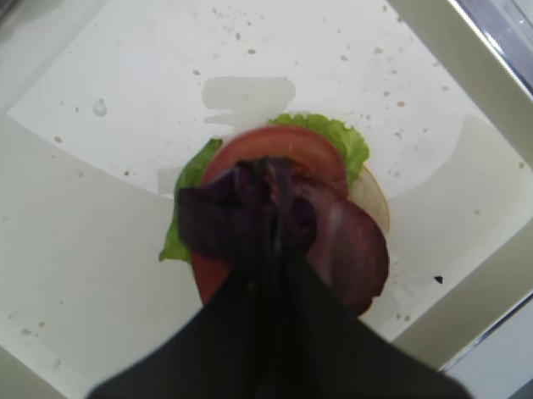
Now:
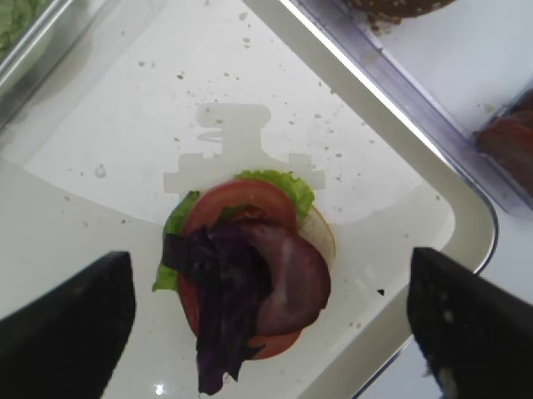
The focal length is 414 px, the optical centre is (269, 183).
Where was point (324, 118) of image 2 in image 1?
[386, 54]
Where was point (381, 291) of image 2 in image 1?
[439, 279]
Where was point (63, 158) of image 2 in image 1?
[53, 89]
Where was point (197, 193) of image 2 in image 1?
[220, 141]
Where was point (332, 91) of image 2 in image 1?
[400, 19]
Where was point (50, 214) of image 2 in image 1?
[36, 159]
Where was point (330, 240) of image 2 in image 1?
[384, 210]
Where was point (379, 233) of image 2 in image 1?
[443, 206]
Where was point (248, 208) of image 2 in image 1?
[285, 162]
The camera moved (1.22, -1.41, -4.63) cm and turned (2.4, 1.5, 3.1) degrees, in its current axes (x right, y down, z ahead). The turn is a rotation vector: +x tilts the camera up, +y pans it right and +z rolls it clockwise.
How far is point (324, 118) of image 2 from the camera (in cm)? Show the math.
Same point in image 1: (386, 54)
Lens distortion: small
Corrected for the turn = (386, 54) rotated by (-2.4, -1.5, -3.1) degrees = (367, 68)
Parallax in y = 68 - 118 = -50 px
Pixels from centre = 68 - 183 = -115 px
Depth = (focal length * move down - pixels from centre * move ahead) / parallax = (414 * (-1.41) - (-115) * (-4.63)) / (-50) = (-583.74 - 532.45) / (-50) = -1116.19 / (-50) = 22.3 cm
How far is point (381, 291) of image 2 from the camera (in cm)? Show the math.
Same point in image 1: (439, 279)
Lens distortion: small
Corrected for the turn = (439, 279) rotated by (-2.4, -1.5, -3.1) degrees = (434, 287)
Parallax in x = 434 - 381 = 53 px
Pixels from centre = 434 - 269 = 165 px
Depth = (focal length * move right - pixels from centre * move ahead) / parallax = (414 * 1.22 - 165 * (-4.63)) / 53 = (505.08 - (-763.95)) / 53 = 1269.03 / 53 = 23.9 cm
